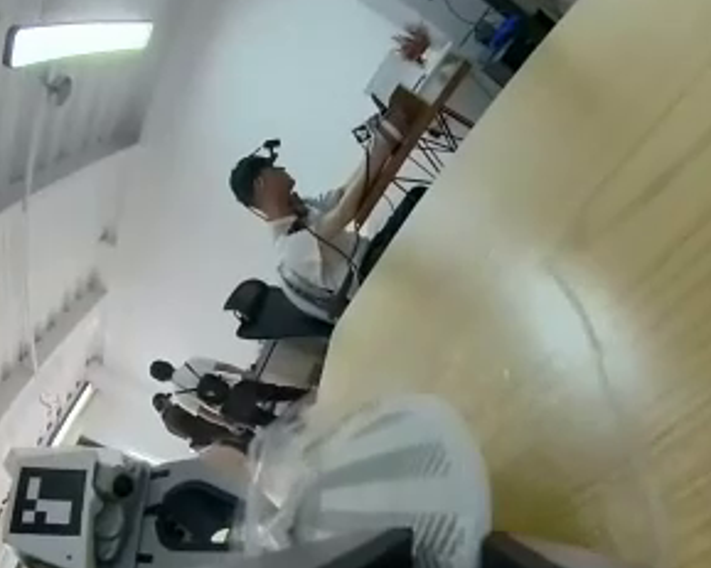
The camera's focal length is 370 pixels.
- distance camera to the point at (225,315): 434.0 cm
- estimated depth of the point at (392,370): 29.6 cm
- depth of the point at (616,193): 14.4 cm
